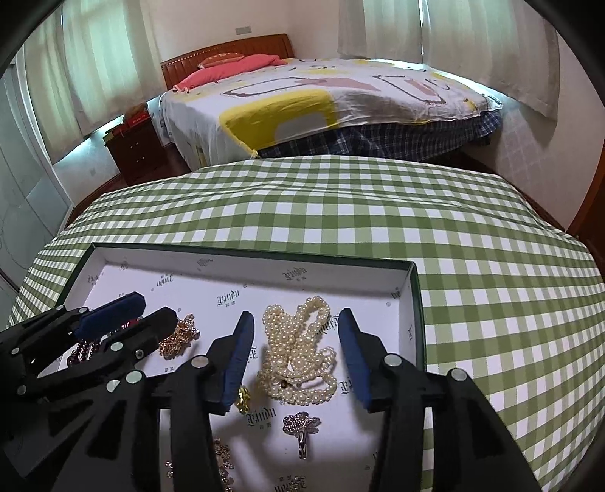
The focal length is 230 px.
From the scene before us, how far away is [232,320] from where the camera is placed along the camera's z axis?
158 millimetres

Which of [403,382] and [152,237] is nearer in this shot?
[403,382]

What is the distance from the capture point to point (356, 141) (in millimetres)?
426

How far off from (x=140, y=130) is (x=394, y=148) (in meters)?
1.917

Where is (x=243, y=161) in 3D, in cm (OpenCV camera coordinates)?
(-7.9, -15.3, 33.1)

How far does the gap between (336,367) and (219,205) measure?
0.634 ft

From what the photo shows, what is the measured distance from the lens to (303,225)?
0.204m

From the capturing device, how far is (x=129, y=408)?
0.156 ft

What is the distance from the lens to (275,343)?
0.461ft

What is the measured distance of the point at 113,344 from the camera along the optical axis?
80mm

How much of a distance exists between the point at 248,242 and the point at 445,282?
0.172 metres

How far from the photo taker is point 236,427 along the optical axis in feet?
0.363

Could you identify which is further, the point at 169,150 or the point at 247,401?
the point at 169,150

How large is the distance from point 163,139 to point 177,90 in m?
0.582

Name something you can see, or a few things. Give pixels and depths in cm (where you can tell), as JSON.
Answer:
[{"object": "silver flower ring", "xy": [301, 426]}, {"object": "gold ornament", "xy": [179, 337], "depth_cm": 14.8}, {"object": "pearl necklace", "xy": [299, 360]}, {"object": "tray", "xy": [414, 314], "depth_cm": 11.6}]

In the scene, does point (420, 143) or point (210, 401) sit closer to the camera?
point (210, 401)

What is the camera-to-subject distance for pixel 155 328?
0.111 meters

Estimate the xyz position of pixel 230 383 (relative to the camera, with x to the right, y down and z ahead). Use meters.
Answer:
(-0.023, 0.044, 0.073)
